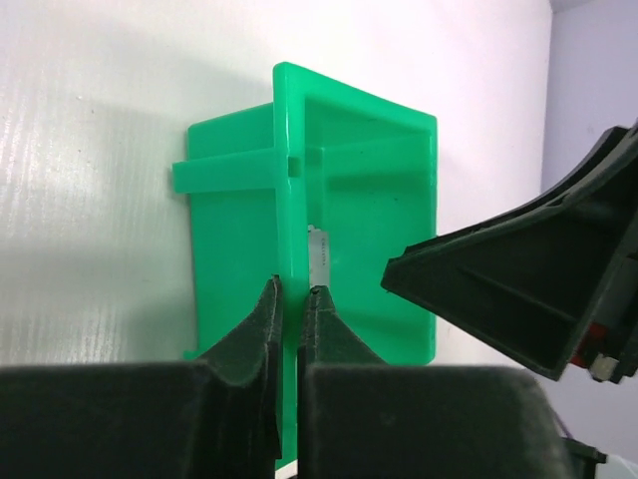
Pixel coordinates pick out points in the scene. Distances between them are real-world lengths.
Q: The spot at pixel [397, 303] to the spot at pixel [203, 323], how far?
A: about 10.9 cm
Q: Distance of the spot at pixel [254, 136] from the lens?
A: about 15.3 cm
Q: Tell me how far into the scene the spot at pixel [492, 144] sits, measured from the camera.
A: about 50.8 cm
